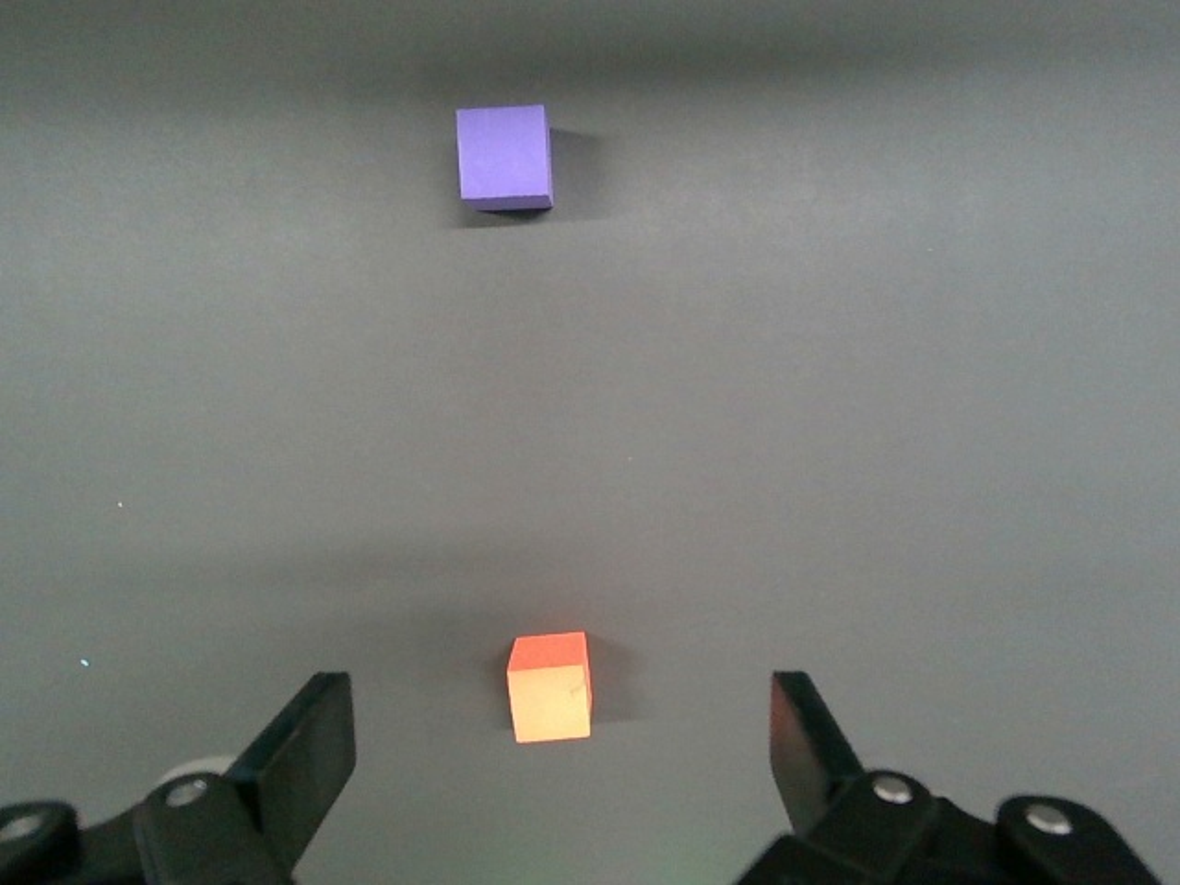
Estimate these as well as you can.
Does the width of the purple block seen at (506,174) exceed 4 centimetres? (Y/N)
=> Y.
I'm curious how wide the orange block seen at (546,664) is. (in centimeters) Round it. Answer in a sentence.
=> Measured across, the orange block seen at (546,664) comes to 6 centimetres.
